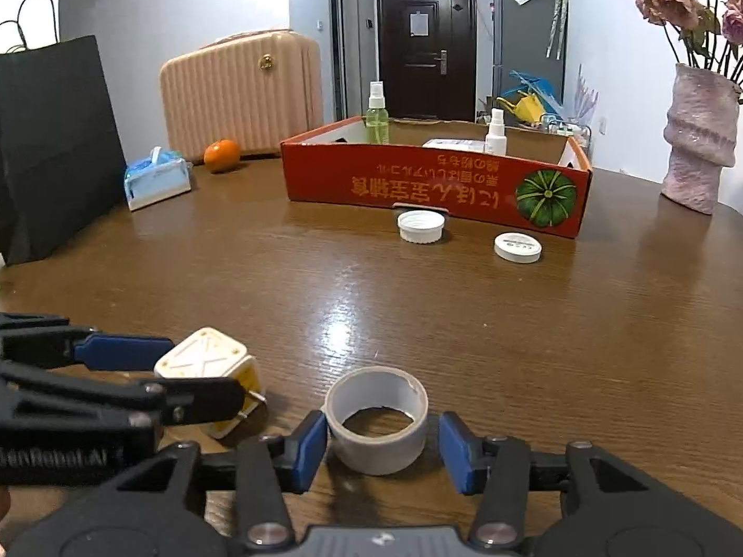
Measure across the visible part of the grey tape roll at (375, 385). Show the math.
Real span ≈ 4.7 cm
Edge pixels: (365, 368), (393, 472)
Apparent span = √((393 - 365)² + (472 - 368)²) = 108 px
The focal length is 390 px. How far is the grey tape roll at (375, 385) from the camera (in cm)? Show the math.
Distance from the camera = focal length · real span / apparent span = 390 · 4.7 / 108 = 17.0 cm
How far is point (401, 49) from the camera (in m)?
3.89
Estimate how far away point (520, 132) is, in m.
0.49
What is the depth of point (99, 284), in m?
0.31
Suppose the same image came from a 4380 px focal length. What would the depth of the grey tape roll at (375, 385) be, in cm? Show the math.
Distance from the camera = focal length · real span / apparent span = 4380 · 4.7 / 108 = 190.6 cm
